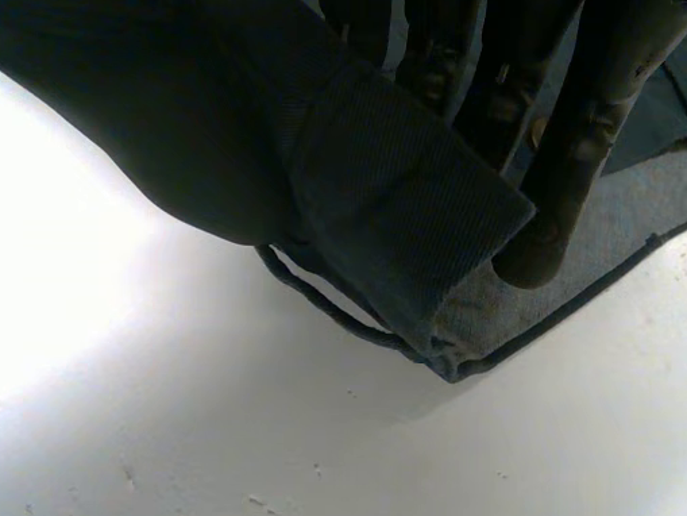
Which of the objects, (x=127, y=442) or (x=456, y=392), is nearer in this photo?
(x=127, y=442)

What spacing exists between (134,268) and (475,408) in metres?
0.102

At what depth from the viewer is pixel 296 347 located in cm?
14.5

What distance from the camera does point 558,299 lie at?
172 mm

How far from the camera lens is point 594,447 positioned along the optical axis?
0.504 feet

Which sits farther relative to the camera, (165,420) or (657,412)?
(657,412)

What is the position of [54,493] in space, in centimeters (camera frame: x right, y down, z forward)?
(-6.5, 5.3, 12.0)

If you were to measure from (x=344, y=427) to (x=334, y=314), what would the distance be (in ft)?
0.101

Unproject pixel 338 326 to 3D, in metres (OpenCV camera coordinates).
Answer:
(-0.001, 0.019, 0.149)

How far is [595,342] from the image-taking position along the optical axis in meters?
0.170

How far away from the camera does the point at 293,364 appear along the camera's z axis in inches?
5.62

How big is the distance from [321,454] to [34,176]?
10.9cm

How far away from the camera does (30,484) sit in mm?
120

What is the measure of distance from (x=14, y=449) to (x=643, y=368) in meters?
0.181

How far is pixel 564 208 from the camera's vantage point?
0.358 ft

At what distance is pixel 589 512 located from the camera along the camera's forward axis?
0.475 ft

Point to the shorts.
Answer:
(394, 208)
